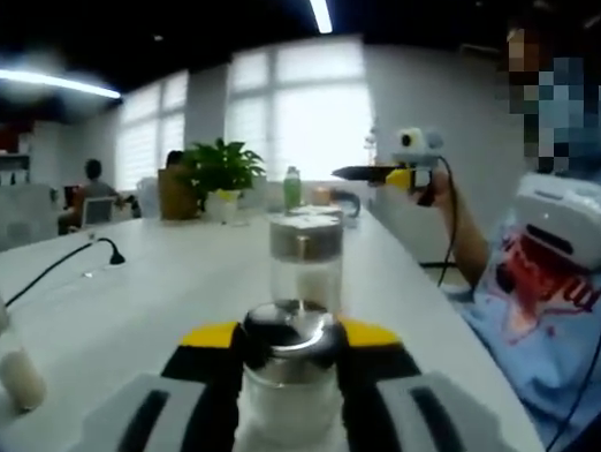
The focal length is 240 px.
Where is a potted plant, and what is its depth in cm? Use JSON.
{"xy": [221, 168], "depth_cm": 97.6}
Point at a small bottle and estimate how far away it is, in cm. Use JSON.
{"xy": [293, 186], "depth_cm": 86.6}
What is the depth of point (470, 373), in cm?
12.6
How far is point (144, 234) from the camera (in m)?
0.734
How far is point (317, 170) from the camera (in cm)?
259.4
